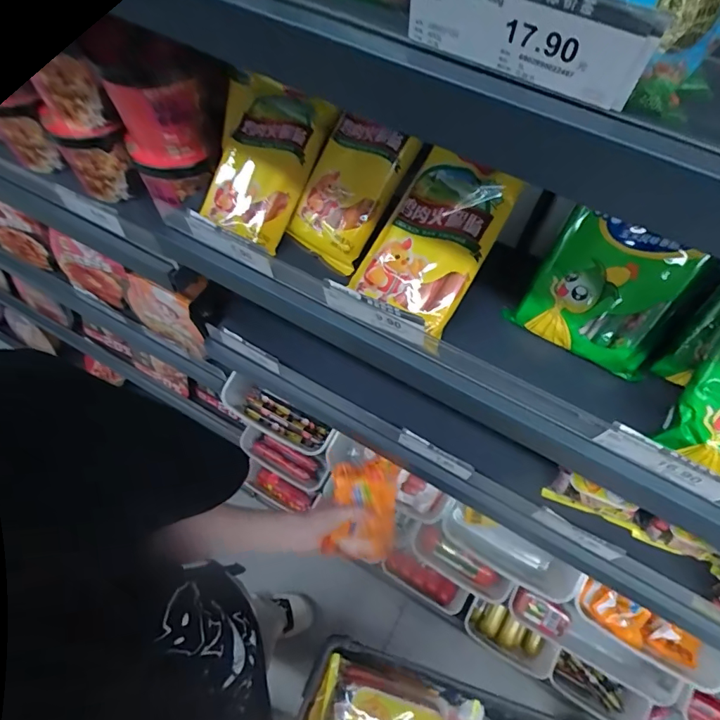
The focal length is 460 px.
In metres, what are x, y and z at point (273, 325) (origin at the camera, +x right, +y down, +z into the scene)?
(-0.133, -0.052, 0.711)

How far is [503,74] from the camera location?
0.22 m

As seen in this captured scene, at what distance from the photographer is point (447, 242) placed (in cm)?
42.0

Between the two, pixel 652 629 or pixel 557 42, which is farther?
pixel 652 629

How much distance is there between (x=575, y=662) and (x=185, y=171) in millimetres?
1269

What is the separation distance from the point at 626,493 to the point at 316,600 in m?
1.02

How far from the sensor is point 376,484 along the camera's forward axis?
65.6 centimetres

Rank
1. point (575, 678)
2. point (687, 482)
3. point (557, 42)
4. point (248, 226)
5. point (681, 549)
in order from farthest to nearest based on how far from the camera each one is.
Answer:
point (575, 678) → point (681, 549) → point (248, 226) → point (687, 482) → point (557, 42)

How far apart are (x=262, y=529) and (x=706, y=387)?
474mm

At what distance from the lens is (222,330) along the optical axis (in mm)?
647

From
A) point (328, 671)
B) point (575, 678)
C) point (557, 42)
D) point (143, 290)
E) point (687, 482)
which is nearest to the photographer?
point (557, 42)

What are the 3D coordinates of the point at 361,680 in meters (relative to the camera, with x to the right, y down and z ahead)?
(0.001, 0.430, 0.624)

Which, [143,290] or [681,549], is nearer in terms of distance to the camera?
[681,549]

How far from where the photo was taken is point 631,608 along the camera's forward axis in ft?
2.21

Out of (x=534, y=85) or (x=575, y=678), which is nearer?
(x=534, y=85)

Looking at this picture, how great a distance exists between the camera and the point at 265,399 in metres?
0.80

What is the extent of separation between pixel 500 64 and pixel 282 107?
0.916 feet

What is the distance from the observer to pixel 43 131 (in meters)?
0.55

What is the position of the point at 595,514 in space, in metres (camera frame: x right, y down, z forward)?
(0.294, 0.192, 0.579)

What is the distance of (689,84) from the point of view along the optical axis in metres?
0.21

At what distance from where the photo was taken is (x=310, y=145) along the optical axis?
0.45 metres

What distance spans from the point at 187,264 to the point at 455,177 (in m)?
0.29

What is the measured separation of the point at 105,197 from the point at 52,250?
330 millimetres
